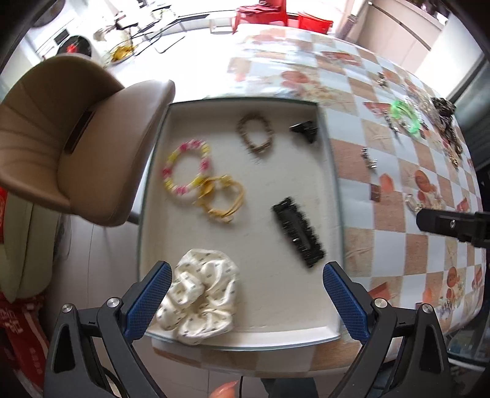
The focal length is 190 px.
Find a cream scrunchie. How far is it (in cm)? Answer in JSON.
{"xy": [201, 302], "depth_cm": 16.7}
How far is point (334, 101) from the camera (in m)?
0.264
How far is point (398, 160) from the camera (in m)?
0.235
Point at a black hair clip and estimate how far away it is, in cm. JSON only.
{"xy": [299, 233], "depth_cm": 19.9}
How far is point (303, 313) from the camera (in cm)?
18.5
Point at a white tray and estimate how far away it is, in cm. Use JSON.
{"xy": [306, 337], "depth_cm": 16.2}
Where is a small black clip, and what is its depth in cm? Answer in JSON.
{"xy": [305, 129], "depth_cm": 22.6}
